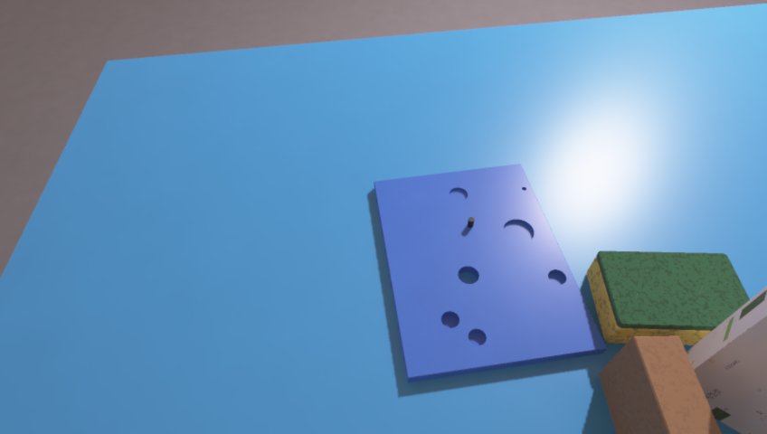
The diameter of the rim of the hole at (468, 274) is 1.8 centimetres.
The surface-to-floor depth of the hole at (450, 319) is 0.8 centimetres.
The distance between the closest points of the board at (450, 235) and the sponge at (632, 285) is 0.5 centimetres.
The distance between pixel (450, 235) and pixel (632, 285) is 14.8 centimetres.
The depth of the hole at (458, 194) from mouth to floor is 0.3 centimetres.
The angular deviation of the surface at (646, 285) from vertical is 90°.
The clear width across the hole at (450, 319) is 1.4 centimetres.
